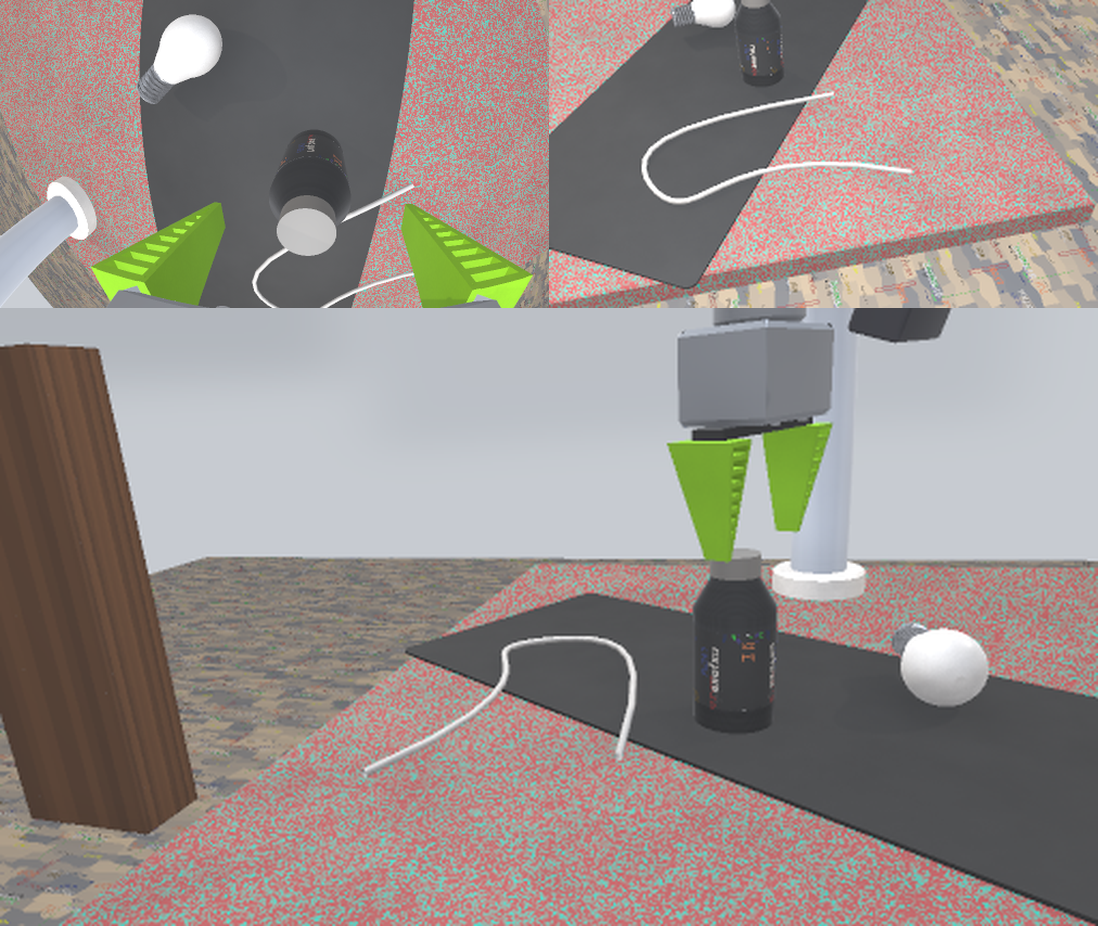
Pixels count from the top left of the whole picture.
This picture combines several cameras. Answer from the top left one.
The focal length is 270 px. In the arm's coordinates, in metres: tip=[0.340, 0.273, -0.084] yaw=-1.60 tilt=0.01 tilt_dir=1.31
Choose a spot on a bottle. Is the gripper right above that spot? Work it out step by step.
Bottle: pixel (310, 193)
Going straight down, the gripper lands at: (312, 210)
Gap right in the image ≈ -0.002 m
Gap up in the image ≈ 0.001 m
Image right, in the arm's axes = (cos(yaw), sin(yaw)) = (cos(-1.60), sin(-1.60)) = (-0.029, -1.000)
Image up, in the arm's axes = (-sin(yaw), cos(yaw)) = (1.000, -0.029)
Move = gap right × image right + gap up × image up = -0.002 × (-0.029, -1.000) + 0.001 × (1.000, -0.029) = (0.001, 0.002) m
Goal = tip + move = (0.340, 0.273) + (0.001, 0.002) = (0.341, 0.275) m
Length of the move = √(0.001² + 0.002²) = 0.002 m
Lined up (within 0.02 m)? 0.002 < 0.02, so yes
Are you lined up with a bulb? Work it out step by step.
Bulb: pixel (181, 55)
Going straight down, the gripper lands at: (312, 210)
Gap right in the image ≈ -0.090 m
Gap up in the image ≈ 0.076 m
Image right, in the arm's axes = (cos(yaw), sin(yaw)) = (cos(-1.60), sin(-1.60)) = (-0.029, -1.000)
Image up, in the arm's axes = (-sin(yaw), cos(yaw)) = (1.000, -0.029)
Move = gap right × image right + gap up × image up = -0.090 × (-0.029, -1.000) + 0.076 × (1.000, -0.029) = (0.079, 0.088) m
Goal = tip + move = (0.340, 0.273) + (0.079, 0.088) = (0.419, 0.361) m
Length of the move = √(0.079² + 0.088²) = 0.118 m
Lined up (within 0.02 m)? 0.118 ≥ 0.02, so no
